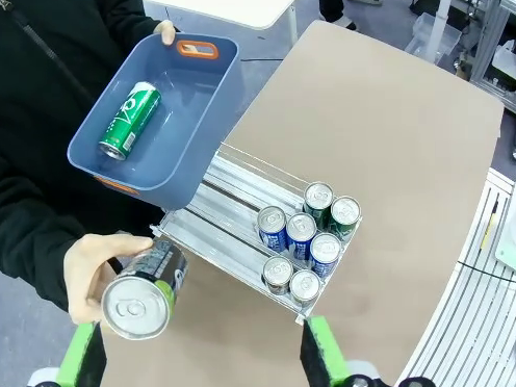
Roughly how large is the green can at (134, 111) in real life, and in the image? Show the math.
Physical size ≈ 13.5 cm
Edges: (109, 155), (151, 85)
Size in the image = √((151 − 109)² + (155 − 85)²) = 82 px
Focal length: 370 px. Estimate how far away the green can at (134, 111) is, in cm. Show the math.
Distance from the camera = focal length × physical size / size in the image = 370 × 13.5 / 82 = 60.9 cm
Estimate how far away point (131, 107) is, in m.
0.585
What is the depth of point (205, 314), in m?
0.742
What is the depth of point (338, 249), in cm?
58.6
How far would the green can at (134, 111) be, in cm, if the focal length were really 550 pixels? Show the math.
Distance from the camera = focal length × physical size / size in the image = 550 × 13.5 / 82 = 90.5 cm
